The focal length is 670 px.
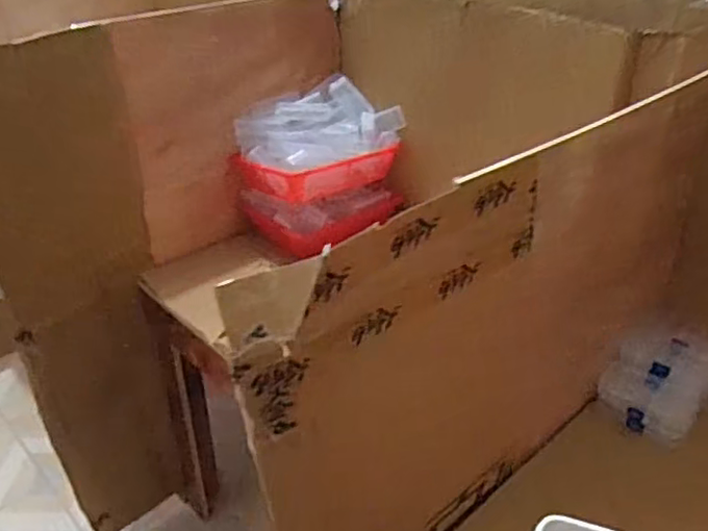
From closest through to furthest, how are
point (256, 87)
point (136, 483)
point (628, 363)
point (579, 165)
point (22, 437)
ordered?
1. point (579, 165)
2. point (628, 363)
3. point (256, 87)
4. point (136, 483)
5. point (22, 437)

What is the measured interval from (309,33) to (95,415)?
0.956m

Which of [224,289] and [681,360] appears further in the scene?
[681,360]

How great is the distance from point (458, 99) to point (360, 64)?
263 mm

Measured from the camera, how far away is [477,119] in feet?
4.081

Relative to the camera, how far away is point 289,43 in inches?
53.84

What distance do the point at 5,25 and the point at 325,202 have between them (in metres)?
1.029

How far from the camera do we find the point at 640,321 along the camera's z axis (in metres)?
1.049

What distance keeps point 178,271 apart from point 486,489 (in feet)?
2.727

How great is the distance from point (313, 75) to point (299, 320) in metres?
1.014

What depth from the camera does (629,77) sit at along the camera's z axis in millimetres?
993

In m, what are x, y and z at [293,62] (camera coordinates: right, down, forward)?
(-0.127, -0.423, 1.389)

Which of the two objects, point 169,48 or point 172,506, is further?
point 172,506

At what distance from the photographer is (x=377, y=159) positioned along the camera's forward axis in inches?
53.98

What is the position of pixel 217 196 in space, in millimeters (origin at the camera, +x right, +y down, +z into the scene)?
(-291, -147, 1411)

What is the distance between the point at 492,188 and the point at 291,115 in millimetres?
803

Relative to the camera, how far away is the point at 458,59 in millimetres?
1240

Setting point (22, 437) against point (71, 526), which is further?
point (22, 437)

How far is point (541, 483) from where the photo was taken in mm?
1031

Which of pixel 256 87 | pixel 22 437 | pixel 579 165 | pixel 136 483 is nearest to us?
pixel 579 165

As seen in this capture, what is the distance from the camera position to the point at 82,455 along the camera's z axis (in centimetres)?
148.4

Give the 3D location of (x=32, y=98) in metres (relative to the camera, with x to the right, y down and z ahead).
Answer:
(-0.540, -0.281, 1.116)

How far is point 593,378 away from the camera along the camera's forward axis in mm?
1025
